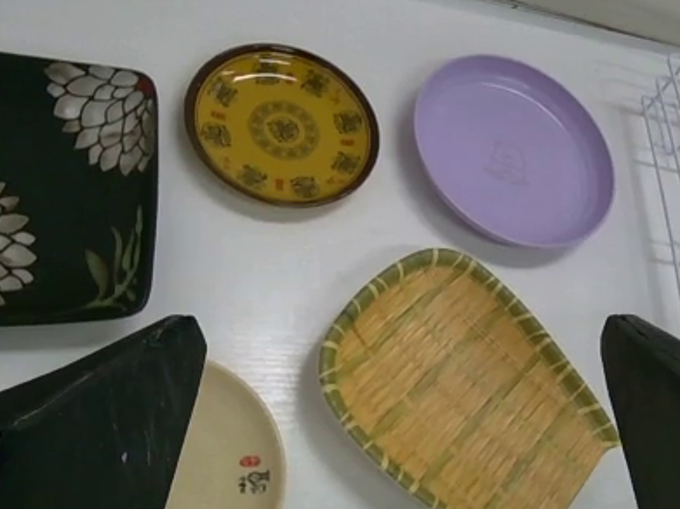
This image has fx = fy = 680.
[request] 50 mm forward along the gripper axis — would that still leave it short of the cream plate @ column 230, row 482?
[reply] Yep
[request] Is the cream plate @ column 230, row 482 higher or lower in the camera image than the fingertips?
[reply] Lower
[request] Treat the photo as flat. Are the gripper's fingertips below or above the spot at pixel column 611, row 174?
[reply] Below
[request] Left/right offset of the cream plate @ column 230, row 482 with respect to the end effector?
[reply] 112 mm left
